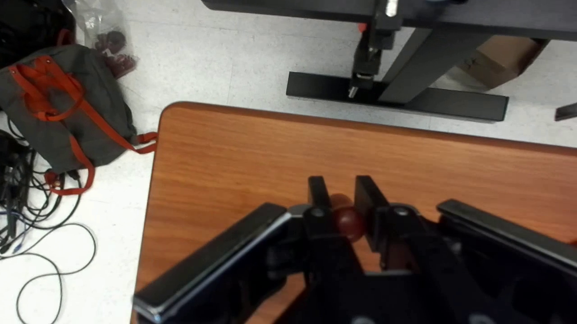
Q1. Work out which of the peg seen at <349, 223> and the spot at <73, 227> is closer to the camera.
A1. The peg seen at <349, 223>

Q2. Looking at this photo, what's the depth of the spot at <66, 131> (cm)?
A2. Approx. 98.7cm

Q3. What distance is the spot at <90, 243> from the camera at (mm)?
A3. Approx. 1133mm

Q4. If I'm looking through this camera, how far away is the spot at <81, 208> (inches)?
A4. Approx. 44.6in

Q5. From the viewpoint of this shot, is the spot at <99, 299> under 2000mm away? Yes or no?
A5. Yes

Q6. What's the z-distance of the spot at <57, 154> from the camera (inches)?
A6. Approx. 40.6in

